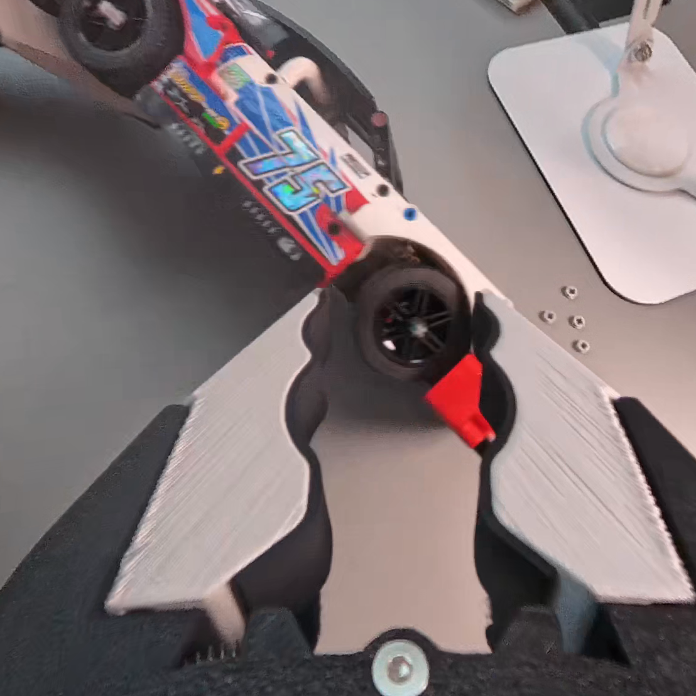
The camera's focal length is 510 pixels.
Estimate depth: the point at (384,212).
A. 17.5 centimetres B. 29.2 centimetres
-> A
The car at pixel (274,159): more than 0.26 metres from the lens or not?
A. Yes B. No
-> B
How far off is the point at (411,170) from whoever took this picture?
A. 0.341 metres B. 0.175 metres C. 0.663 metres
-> A
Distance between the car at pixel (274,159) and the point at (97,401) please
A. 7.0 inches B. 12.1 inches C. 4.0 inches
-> A
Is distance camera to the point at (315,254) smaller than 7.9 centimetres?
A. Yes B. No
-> B
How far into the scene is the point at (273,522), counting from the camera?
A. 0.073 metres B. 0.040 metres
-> A
